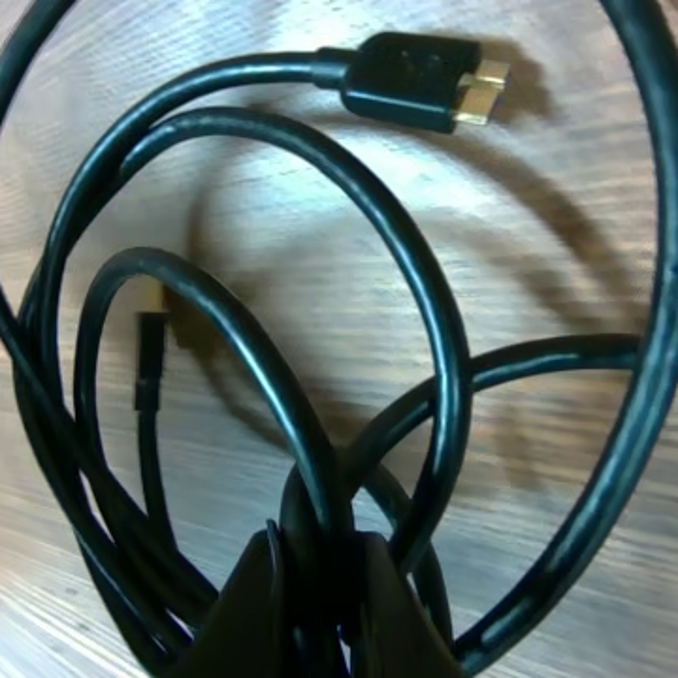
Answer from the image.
How far off is the plug at (424, 83) from whoever took this picture? (in mm) Leave out the unit. Answer: 99
Any idea how wide the plug at (424, 83) is? (in mm) Leave out the unit. Answer: 15
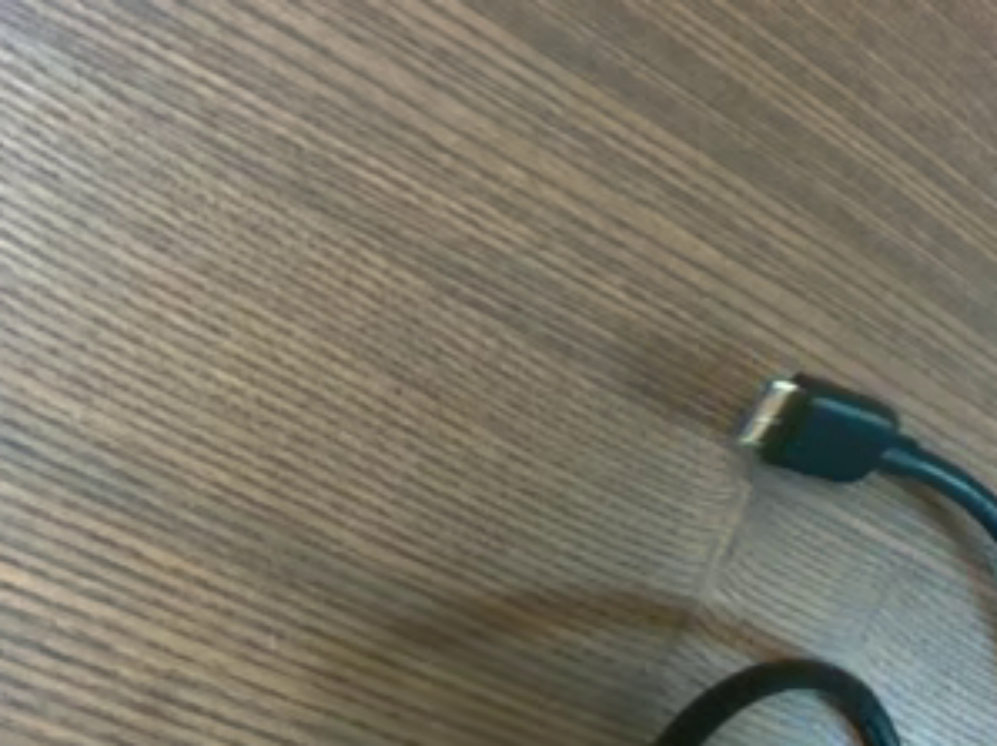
How far off is the plug at (818, 429) from whoever took this picture? (in mm) Leave out the unit. Answer: 192
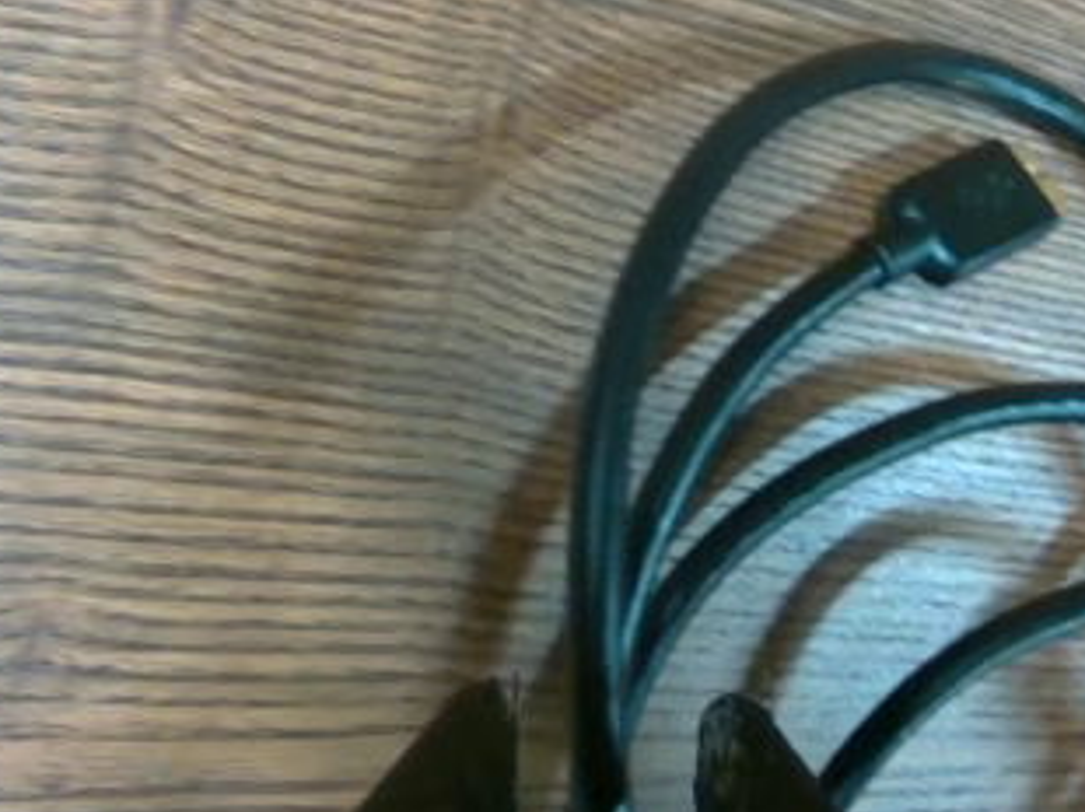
How far off is the plug at (964, 215) from whoever took this picture? (in mm) Leave out the unit. Answer: 151
